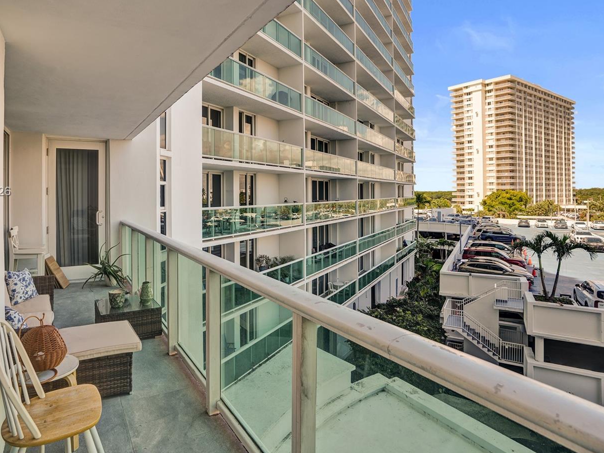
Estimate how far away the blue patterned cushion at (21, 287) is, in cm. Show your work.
Edges: (8, 271), (19, 303)
Actual size ≈ 38.0 cm
Size in pixels = √((19 − 8)² + (303 − 271)²) = 34 px
Focal length ≈ 360 px
Distance = focal length × actual size ÷ size in pixels = 360 × 38.0 ÷ 34 = 402.4 cm
